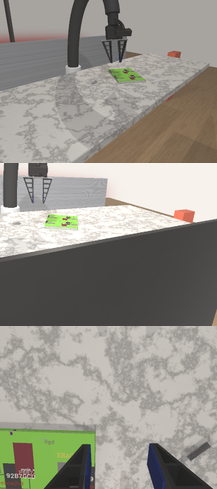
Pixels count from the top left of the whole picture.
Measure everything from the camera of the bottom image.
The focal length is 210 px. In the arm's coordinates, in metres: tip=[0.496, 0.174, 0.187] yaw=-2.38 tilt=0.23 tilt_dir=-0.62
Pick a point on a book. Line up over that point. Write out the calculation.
Book: at (23, 471)
Spot straight below the gripper: (116, 417)
Offset right in the picture: about -0.110 m
Offset up in the picture: about -0.063 m
Picture right, in the arm's axes = (cos(yaw), sin(yaw)) = (cos(-2.38), sin(-2.38)) = (-0.724, -0.690)
Picture up, in the arm's axes = (-sin(yaw), cos(yaw)) = (0.690, -0.724)
Move = offset right * picture right + offset up * picture up = -0.110 * (-0.724, -0.690) + (-0.063) * (0.690, -0.724) = (0.036, 0.122) m
Target = tip + move = (0.496, 0.174) + (0.036, 0.122) = (0.532, 0.296) m
Length of the move = sqrt(0.036^2 + 0.122^2) = 0.127 m
Lined up to begin with (within 0.02 m)? 0.127 >= 0.02, so no
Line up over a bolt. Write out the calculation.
Bolt: at (195, 453)
Spot straight below the gripper: (116, 417)
Offset right in the picture: about 0.089 m
Offset up in the picture: about -0.040 m
Picture right, in the arm's axes = (cos(yaw), sin(yaw)) = (cos(-2.38), sin(-2.38)) = (-0.724, -0.690)
Picture up, in the arm's axes = (-sin(yaw), cos(yaw)) = (0.690, -0.724)
Move = offset right * picture right + offset up * picture up = 0.089 * (-0.724, -0.690) + (-0.040) * (0.690, -0.724) = (-0.092, -0.032) m
Target = tip + move = (0.496, 0.174) + (-0.092, -0.032) = (0.404, 0.142) m
Length of the move = sqrt((-0.092)^2 + (-0.032)^2) = 0.097 m
Lined up to begin with (within 0.02 m)? 0.097 >= 0.02, so no
